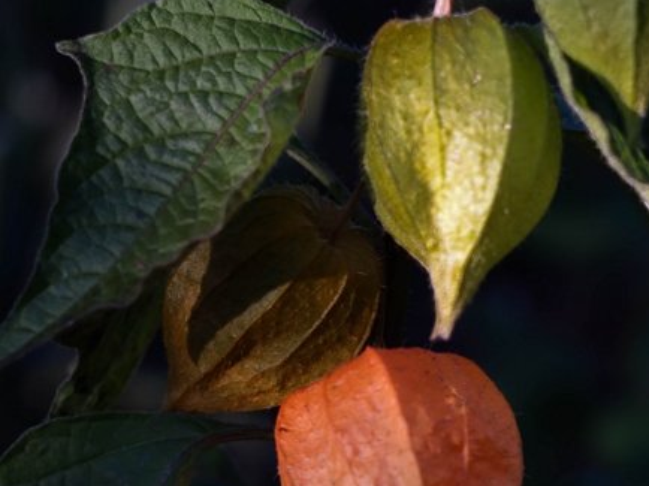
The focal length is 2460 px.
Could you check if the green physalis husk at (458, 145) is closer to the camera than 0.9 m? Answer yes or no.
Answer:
yes
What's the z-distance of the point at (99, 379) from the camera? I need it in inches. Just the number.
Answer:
17.8
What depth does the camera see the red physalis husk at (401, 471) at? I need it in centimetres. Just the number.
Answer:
40.2
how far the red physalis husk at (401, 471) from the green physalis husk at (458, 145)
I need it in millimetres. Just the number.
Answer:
54
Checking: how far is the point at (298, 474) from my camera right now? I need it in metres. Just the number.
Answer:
0.412
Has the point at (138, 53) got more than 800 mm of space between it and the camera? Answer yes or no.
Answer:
no
